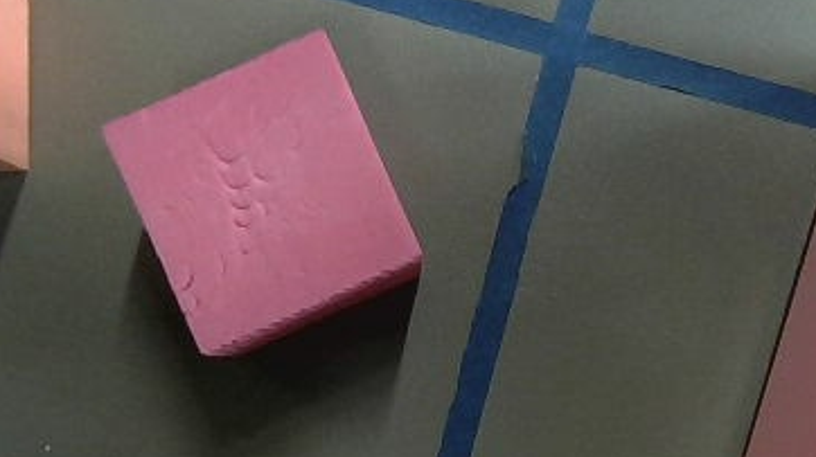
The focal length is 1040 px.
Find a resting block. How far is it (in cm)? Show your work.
Position in the image: (258, 178)
Endpoints: (213, 79), (319, 318)
Apparent size = √((319 - 213)² + (318 - 79)²) = 261 px
Actual size ≈ 6.1 cm
Depth = focal length · actual size / apparent size = 1040 · 6.1 / 261 = 24.3 cm
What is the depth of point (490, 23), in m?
0.296
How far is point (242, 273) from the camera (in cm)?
24.5
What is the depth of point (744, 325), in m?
0.303
